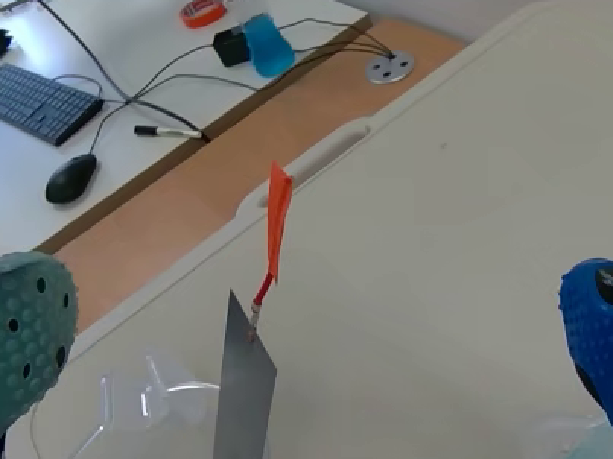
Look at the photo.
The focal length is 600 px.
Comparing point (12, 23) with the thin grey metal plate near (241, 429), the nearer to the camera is the thin grey metal plate near (241, 429).
